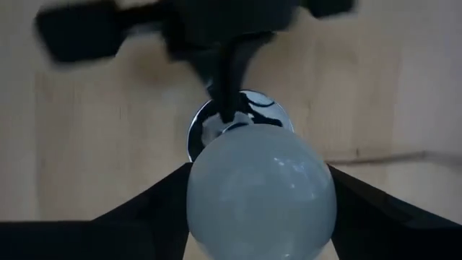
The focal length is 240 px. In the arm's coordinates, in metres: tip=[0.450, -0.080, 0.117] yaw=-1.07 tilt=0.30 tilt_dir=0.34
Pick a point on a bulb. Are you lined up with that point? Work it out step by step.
Bulb: pixel (262, 206)
Going straight down, the gripper lands at: (255, 171)
Gap right in the picture ≈ -0.002 m
Gap up in the picture ≈ -0.004 m
Picture right, in the arm's axes = (cos(yaw), sin(yaw)) = (cos(-1.07), sin(-1.07)) = (0.480, -0.877)
Picture up, in the arm's axes = (-sin(yaw), cos(yaw)) = (0.877, 0.480)
Move = gap right × picture right + gap up × picture up = -0.002 × (0.480, -0.877) + (-0.004) × (0.877, 0.480) = (-0.004, 0.000) m
New position = tip + move = (0.450, -0.080) + (-0.004, 0.000) = (0.446, -0.080) m
Distance to move = √((-0.004)² + 0.000²) = 0.004 m
Lined up (within 0.02 m)? 0.004 < 0.02, so yes
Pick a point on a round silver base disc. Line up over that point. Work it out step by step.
Round silver base disc: pixel (207, 127)
Going straight down, the gripper lands at: (255, 171)
Gap right in the picture ≈ -0.029 m
Gap up in the picture ≈ 0.014 m
Picture right, in the arm's axes = (cos(yaw), sin(yaw)) = (cos(-1.07), sin(-1.07)) = (0.480, -0.877)
Picture up, in the arm's axes = (-sin(yaw), cos(yaw)) = (0.877, 0.480)
Move = gap right × picture right + gap up × picture up = -0.029 × (0.480, -0.877) + 0.014 × (0.877, 0.480) = (-0.002, 0.032) m
New position = tip + move = (0.450, -0.080) + (-0.002, 0.032) = (0.448, -0.048) m
Distance to move = √((-0.002)² + 0.032²) = 0.032 m
Lined up before moving (within 0.02 m)? 0.032 ≥ 0.02, so no
